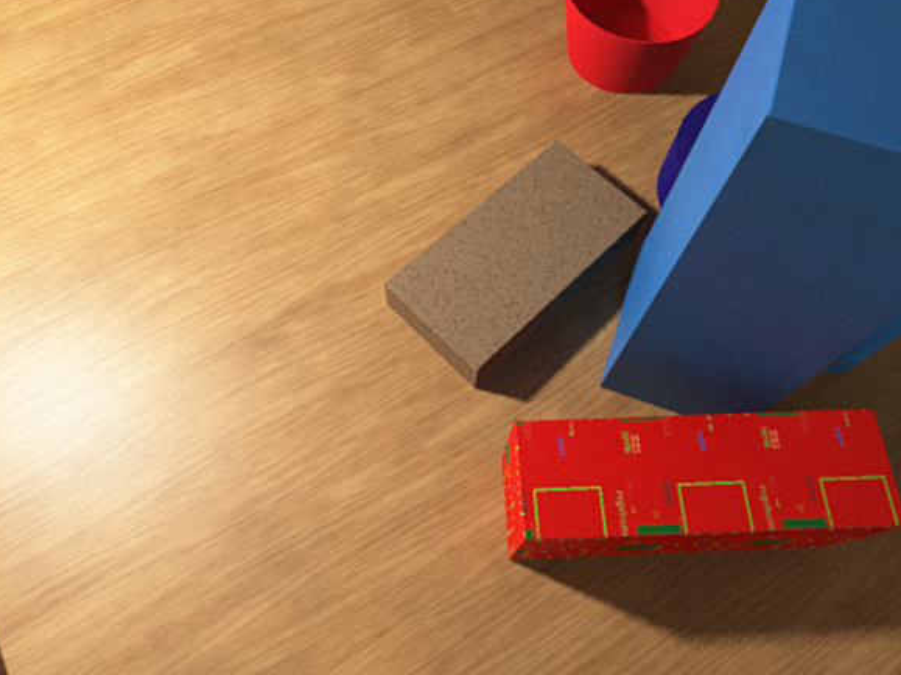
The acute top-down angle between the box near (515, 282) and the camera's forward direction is 43 deg.
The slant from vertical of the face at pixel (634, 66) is 11 deg.
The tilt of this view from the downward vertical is 23 deg.
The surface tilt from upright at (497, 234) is 90 deg.
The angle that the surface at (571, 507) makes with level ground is 0 deg.
